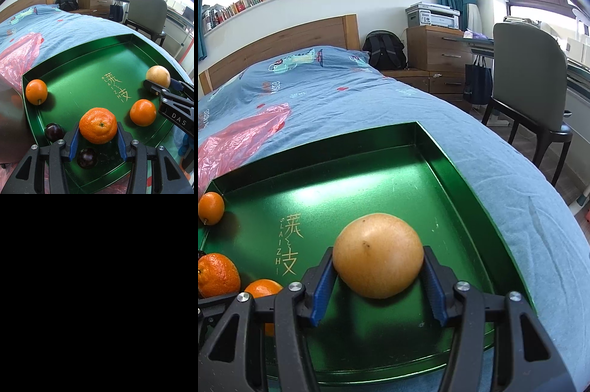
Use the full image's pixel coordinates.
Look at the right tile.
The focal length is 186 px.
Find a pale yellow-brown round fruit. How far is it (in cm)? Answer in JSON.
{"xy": [380, 255], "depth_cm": 8.6}
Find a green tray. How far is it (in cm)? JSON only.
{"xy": [311, 171], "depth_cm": 20.7}
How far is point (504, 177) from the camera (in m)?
0.159
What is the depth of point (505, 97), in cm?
62.9
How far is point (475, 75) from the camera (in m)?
1.010
